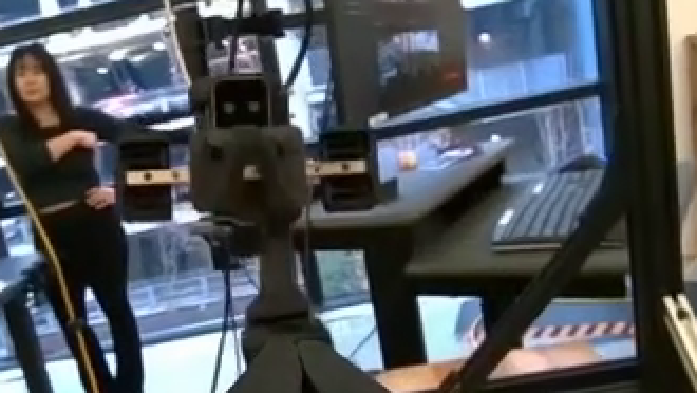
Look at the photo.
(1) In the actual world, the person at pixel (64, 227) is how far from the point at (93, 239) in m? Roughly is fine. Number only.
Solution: 0.12
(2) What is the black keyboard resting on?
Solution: A dark desk
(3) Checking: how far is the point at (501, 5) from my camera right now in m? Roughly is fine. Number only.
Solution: 3.64
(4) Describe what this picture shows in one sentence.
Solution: A dark robotic device fills the middle of the view, with a dark-haired person in dark clothes standing at the left and a desk with a keyboard and a monitor on the right, in front of large windows.
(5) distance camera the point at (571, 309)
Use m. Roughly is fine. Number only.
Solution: 1.02
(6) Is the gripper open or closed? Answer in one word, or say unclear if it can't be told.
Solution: Unclear
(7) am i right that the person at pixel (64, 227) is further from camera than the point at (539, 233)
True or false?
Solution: True
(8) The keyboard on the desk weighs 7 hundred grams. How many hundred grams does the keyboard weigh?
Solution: 7 hundred grams
